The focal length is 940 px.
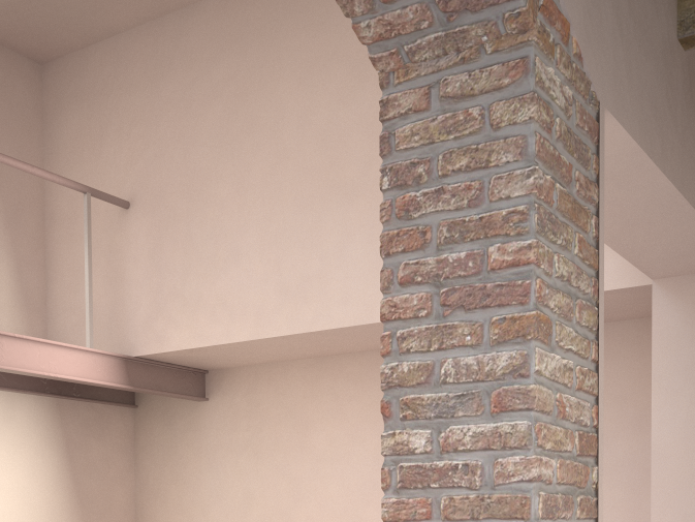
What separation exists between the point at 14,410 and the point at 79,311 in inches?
30.9

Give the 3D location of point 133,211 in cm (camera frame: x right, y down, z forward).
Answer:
(-134, -28, 631)

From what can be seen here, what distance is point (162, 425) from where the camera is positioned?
677 centimetres

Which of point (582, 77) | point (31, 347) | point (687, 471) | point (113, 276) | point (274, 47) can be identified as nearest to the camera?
point (582, 77)

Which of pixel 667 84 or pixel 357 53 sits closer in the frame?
pixel 667 84

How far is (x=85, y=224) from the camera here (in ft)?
19.8

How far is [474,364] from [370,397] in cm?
375

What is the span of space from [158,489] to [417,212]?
4928 millimetres

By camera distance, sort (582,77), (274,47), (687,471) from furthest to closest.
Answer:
(274,47)
(687,471)
(582,77)

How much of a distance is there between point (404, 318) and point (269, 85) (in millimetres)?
3788

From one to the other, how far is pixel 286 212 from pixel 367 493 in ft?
5.59

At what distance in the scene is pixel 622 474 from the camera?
4847 millimetres

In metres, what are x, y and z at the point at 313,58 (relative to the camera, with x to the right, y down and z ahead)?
(-0.18, -1.05, 5.71)

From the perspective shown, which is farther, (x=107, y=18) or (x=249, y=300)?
(x=107, y=18)

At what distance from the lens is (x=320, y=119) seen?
5.60 metres

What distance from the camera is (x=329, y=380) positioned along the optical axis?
603cm

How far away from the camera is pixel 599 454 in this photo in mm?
2347

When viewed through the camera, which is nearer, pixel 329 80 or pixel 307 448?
pixel 329 80

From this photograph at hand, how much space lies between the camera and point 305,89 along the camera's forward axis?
5707mm

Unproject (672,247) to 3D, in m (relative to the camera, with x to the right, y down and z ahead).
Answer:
(1.26, -0.05, 3.79)

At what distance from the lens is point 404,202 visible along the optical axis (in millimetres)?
2341

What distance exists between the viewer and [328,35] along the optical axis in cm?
568

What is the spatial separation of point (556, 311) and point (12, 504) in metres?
4.78
